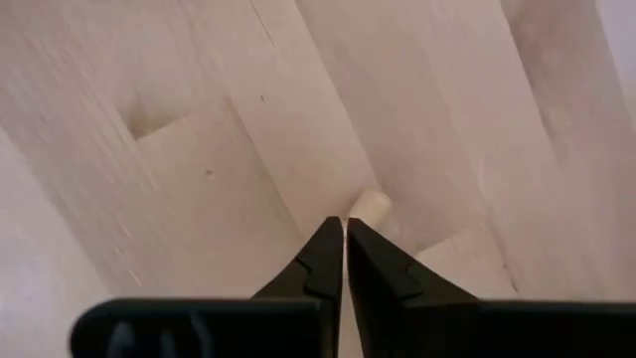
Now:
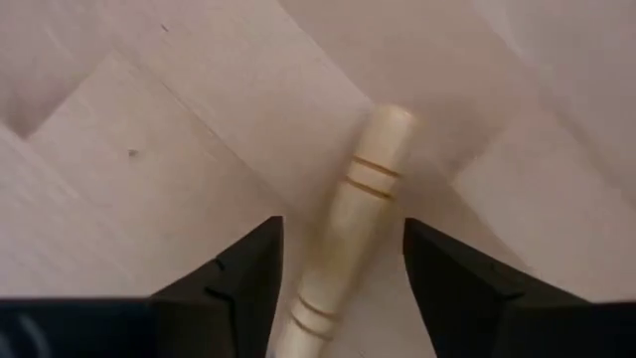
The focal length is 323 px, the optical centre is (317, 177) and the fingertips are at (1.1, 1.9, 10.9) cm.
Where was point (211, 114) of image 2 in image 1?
[272, 165]
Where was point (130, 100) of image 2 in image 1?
[221, 137]
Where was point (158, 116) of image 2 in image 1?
[236, 154]
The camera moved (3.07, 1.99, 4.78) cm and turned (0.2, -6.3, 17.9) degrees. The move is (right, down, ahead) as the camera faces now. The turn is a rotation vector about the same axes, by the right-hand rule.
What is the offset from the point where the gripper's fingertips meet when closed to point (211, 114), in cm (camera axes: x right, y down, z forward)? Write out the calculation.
Same point in image 1: (272, 165)
Lens distortion: small
With the camera's turn undone = (272, 165) rotated by (-0.2, 6.3, -17.9) degrees = (306, 175)
Disparity in x = 306 - 211 = 95 px
Pixels from centre = 306 - 317 = -11 px
Depth = (focal length × move right - pixels from centre × move ahead) / disparity = (323 × 3.07 - (-11) × 4.78) / 95 = (991.61 - (-52.58)) / 95 = 1044.19 / 95 = 11.0 cm
Right of the camera = (x - centre x) × depth / focal length = (211 - 317) × 11.0 / 323 = -3.6 cm
Down from the camera = (y - centre y) × depth / focal length = (114 - 177) × 11.0 / 323 = -2.1 cm
Offset = (right, down, depth) - fingertips = (-3.6, -2.1, 11.0) - (1.1, 1.9, 10.9) = (-4.7, -4.0, 0.1) cm
If I closed now, would that point be between the fingertips? no
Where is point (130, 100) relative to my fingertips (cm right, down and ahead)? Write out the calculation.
Same point in image 1: (221, 137)
Lens distortion: small
With the camera's turn undone = (221, 137) rotated by (-0.2, 6.3, -17.9) degrees = (251, 164)
Disparity in x = 251 - 130 = 121 px
Pixels from centre = 251 - 317 = -66 px
Depth = (focal length × move right - pixels from centre × move ahead) / disparity = (323 × 3.07 - (-66) × 4.78) / 121 = (991.61 - (-315.48)) / 121 = 1307.09 / 121 = 10.8 cm
Right of the camera = (x - centre x) × depth / focal length = (130 - 317) × 10.8 / 323 = -6.3 cm
Down from the camera = (y - centre y) × depth / focal length = (100 - 177) × 10.8 / 323 = -2.6 cm
Offset = (right, down, depth) - fingertips = (-6.3, -2.6, 10.8) - (1.1, 1.9, 10.9) = (-7.4, -4.5, -0.1) cm
If I closed now, would that point be between the fingertips? no
